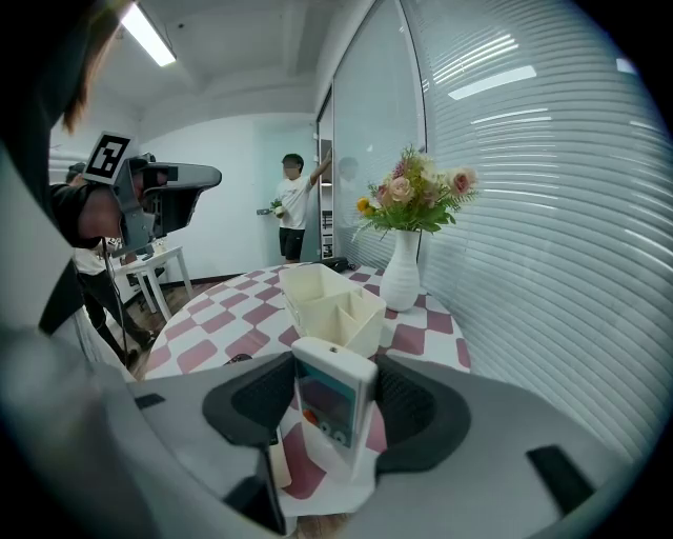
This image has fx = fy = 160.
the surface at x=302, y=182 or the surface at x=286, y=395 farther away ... The surface at x=302, y=182
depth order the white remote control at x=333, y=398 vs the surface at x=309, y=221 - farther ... The surface at x=309, y=221
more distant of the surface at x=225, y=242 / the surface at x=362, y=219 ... The surface at x=225, y=242
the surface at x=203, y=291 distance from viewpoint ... 1.96m
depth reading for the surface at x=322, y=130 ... 1.79m
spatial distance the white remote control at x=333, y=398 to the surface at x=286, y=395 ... 0.03m
